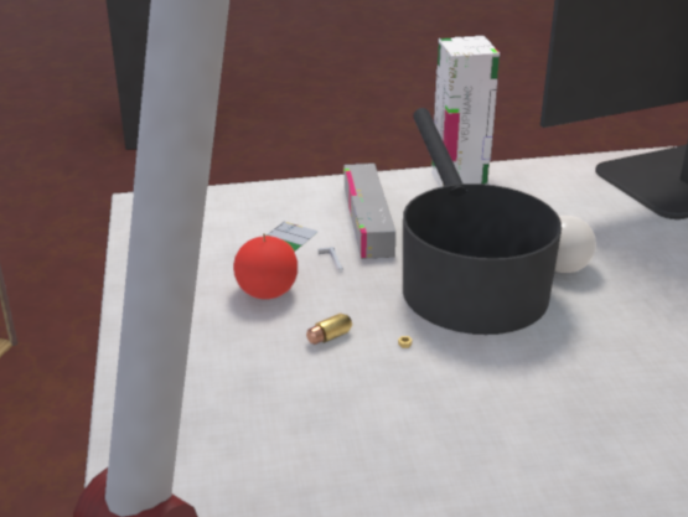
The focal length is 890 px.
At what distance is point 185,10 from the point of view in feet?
1.47

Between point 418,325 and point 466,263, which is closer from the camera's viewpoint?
point 466,263

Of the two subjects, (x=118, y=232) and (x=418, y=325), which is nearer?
(x=418, y=325)

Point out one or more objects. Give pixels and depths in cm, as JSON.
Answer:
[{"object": "box", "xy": [466, 104], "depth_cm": 115.4}, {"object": "ball", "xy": [574, 244], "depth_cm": 101.3}, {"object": "plug", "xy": [329, 329], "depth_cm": 92.6}, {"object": "pot", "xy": [476, 233], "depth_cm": 107.3}]

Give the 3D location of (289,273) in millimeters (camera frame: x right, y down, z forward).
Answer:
(-60, 16, 977)

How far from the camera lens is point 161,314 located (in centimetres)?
50.4

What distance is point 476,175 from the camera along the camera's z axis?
1211mm

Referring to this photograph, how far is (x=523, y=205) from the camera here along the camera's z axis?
1.03 metres

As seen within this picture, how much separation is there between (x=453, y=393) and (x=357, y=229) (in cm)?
29.3

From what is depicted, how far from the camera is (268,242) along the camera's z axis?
3.216ft

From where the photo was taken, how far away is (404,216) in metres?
0.98

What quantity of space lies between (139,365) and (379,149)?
237.4cm

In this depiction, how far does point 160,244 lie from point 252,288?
48.6cm

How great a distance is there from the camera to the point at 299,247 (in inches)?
43.38

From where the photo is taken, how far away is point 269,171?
8.867ft

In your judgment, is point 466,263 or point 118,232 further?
point 118,232

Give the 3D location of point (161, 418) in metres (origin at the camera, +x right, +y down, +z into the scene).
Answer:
(-0.109, 0.096, 0.528)

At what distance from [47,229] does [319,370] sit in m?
1.70
